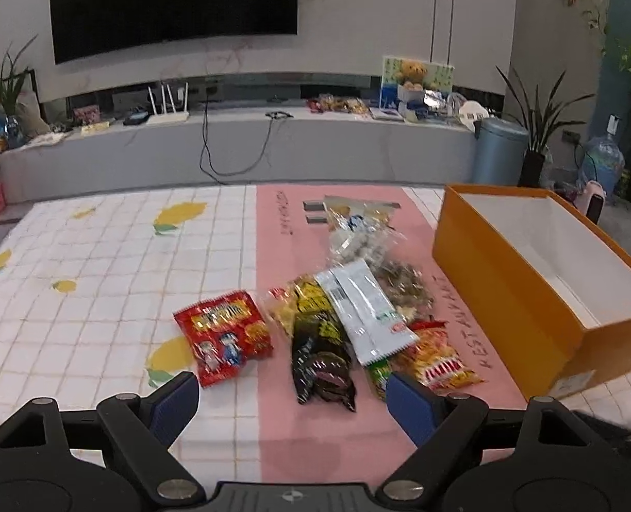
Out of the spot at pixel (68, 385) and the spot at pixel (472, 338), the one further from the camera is the spot at pixel (472, 338).
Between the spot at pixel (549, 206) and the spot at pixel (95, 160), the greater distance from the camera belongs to the spot at pixel (95, 160).
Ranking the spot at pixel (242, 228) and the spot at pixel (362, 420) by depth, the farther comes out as the spot at pixel (242, 228).
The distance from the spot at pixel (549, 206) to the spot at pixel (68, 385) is 69.2 cm.
